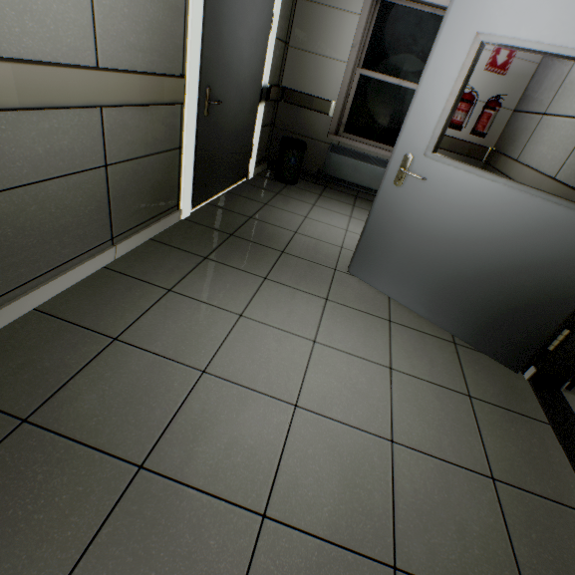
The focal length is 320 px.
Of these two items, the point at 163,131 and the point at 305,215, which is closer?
the point at 163,131

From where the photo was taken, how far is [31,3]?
1268mm

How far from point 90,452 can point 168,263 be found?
138cm

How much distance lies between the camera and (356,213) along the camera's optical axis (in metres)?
4.24

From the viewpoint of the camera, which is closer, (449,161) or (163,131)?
(449,161)

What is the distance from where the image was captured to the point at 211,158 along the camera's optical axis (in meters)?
3.14

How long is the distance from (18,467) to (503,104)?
5412 mm

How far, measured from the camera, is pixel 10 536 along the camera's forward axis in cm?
102

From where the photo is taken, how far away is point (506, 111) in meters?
3.89

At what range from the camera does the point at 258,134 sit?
13.6ft

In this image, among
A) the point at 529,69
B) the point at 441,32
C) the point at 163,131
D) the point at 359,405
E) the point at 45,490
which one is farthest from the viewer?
the point at 529,69

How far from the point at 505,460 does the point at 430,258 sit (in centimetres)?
130

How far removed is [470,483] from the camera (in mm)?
1469

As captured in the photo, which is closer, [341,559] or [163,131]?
[341,559]

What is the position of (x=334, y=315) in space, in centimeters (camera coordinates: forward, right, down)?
(229, 34, 20)

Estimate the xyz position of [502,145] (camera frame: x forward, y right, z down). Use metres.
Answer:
(3.84, 2.68, -1.76)

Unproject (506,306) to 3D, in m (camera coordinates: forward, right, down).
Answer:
(2.06, 1.45, 0.12)

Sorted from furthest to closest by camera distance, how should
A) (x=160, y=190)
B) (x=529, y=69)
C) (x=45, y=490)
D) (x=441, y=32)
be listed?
(x=529, y=69) > (x=160, y=190) > (x=441, y=32) > (x=45, y=490)

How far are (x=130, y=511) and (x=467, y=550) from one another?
1277 mm

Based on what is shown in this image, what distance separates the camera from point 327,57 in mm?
4109

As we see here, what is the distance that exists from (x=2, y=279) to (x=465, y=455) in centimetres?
241

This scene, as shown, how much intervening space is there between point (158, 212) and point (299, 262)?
123 centimetres

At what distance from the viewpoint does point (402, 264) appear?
2.45m
